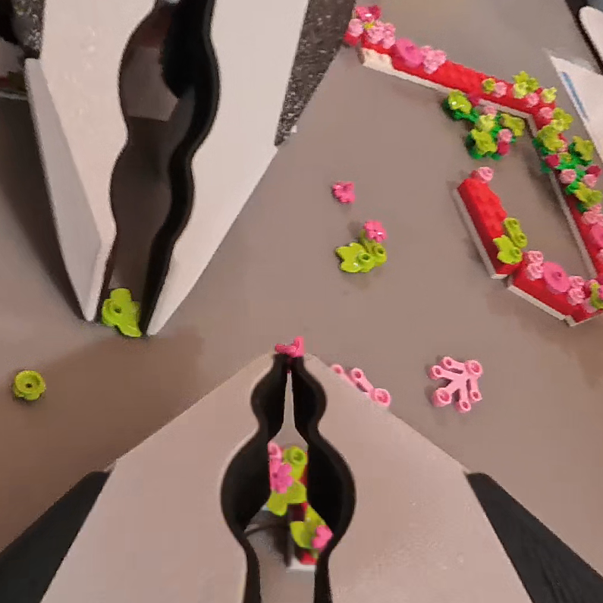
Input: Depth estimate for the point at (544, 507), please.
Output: I'd say 22.0 cm.
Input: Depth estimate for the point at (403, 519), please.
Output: I'd say 8.3 cm.
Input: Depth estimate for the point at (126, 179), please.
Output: I'd say 21.5 cm.
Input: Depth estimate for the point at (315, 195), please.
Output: I'd say 25.6 cm.
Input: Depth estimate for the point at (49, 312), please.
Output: I'd say 17.4 cm.
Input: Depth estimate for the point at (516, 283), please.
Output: I'd say 28.1 cm.
